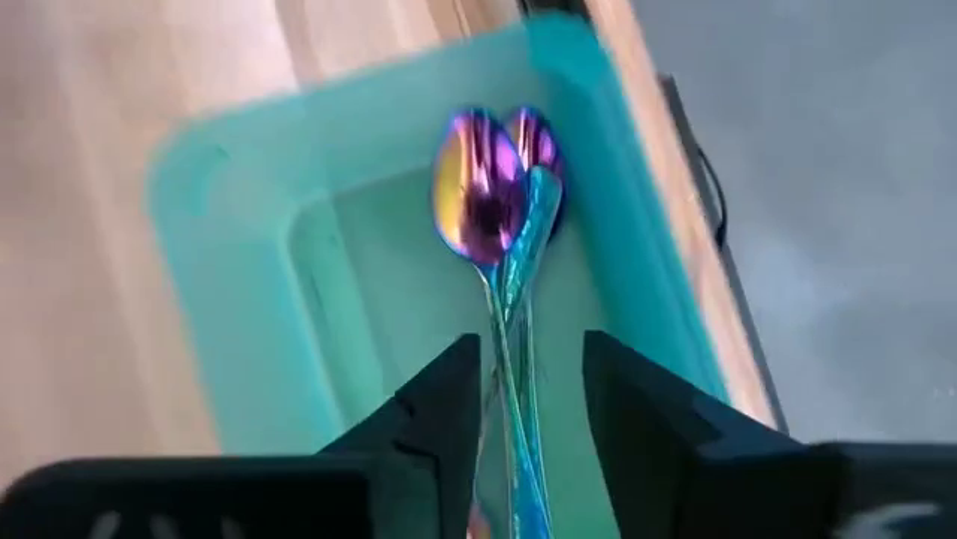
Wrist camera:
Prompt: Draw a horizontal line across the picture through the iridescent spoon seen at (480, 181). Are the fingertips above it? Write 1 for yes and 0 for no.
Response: 0

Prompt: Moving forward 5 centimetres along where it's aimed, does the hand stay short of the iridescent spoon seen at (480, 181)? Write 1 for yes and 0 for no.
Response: 1

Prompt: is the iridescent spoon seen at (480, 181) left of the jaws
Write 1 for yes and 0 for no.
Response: 1

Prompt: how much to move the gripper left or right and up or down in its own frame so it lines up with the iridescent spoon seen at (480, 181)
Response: 1.3 centimetres to the left, 2.5 centimetres up

